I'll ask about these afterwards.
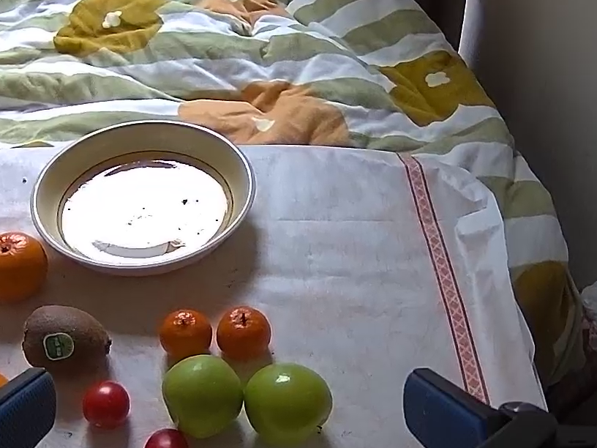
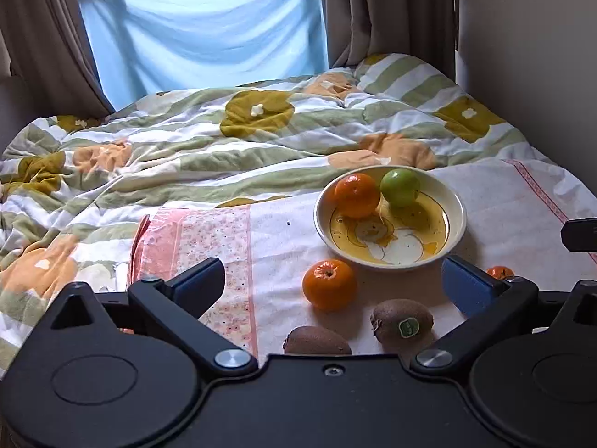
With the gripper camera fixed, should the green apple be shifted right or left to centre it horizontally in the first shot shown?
right
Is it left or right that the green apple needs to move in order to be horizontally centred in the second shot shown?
left
